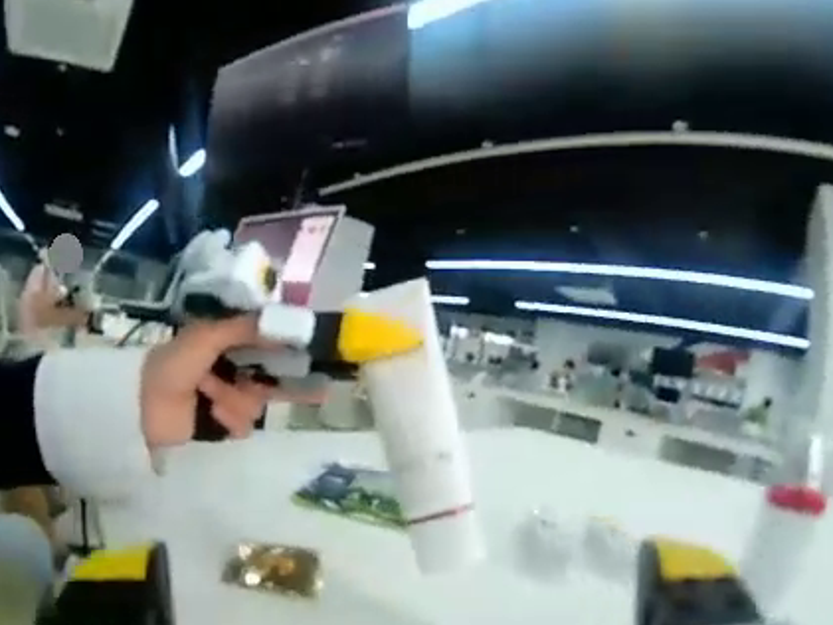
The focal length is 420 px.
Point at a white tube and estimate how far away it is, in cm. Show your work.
Location: (410, 386)
Endpoints: (380, 437), (457, 419)
Size in pixels = √((457 - 380)² + (437 - 419)²) = 79 px
Real size ≈ 4.6 cm
Distance from the camera = focal length × real size / size in pixels = 420 × 4.6 / 79 = 24.5 cm
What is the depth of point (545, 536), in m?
0.329
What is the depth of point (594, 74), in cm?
191.5
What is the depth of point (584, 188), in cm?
335.9
